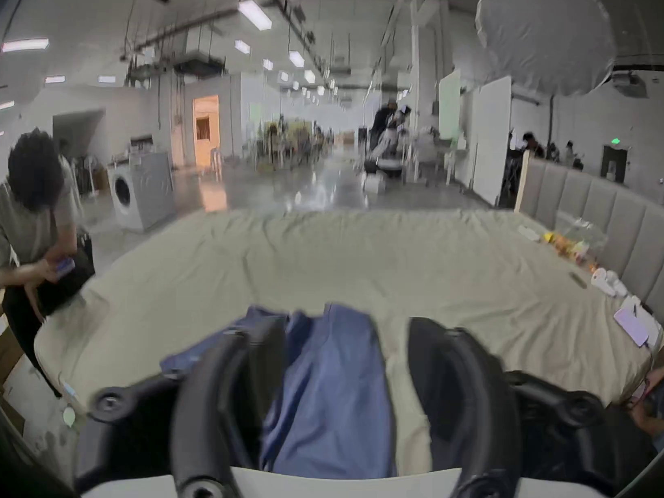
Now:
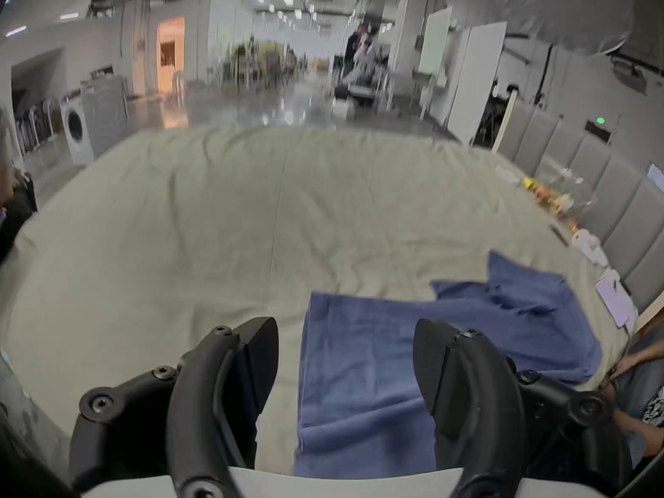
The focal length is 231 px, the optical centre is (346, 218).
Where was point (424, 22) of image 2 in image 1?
[436, 88]
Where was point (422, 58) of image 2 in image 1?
[441, 123]
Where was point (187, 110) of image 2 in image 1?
[225, 185]
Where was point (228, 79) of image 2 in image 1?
[262, 156]
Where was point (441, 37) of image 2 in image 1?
[454, 100]
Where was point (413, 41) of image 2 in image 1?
[430, 107]
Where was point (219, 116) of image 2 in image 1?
[258, 193]
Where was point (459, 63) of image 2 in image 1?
[475, 123]
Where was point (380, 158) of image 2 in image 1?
[416, 238]
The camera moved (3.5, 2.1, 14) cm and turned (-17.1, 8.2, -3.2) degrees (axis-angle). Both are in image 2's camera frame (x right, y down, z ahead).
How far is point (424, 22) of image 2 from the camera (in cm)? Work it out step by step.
Same point in image 1: (436, 88)
Lens distortion: too large to triangulate
Estimated depth ≈ 401.9 cm
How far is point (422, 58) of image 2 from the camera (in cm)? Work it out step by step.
Same point in image 1: (441, 123)
Lens distortion: too large to triangulate
Estimated depth ≈ 351.6 cm
